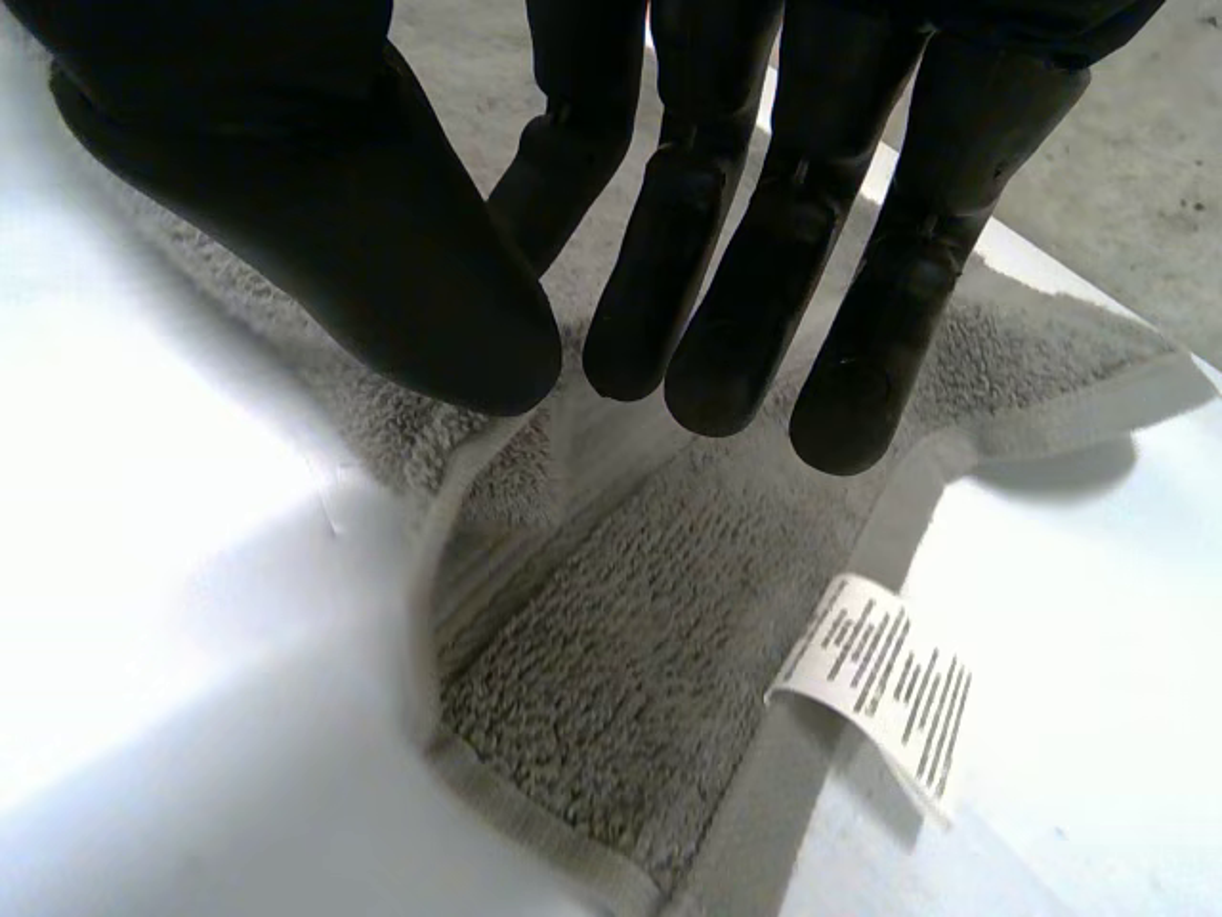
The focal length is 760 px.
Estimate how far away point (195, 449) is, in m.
0.151
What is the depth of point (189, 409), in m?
0.157
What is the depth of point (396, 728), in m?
0.125
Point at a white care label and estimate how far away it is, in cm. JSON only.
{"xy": [867, 660], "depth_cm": 16.2}
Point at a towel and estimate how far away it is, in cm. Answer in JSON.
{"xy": [621, 577], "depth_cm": 16.1}
